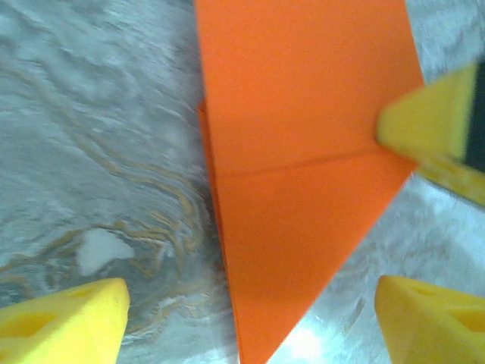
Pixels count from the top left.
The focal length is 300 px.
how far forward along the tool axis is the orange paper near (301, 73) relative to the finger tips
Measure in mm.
Still 73 mm.
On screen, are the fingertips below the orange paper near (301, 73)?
Yes.
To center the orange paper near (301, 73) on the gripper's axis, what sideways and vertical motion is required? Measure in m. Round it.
You'd move 0.02 m to the right and 0.06 m up.
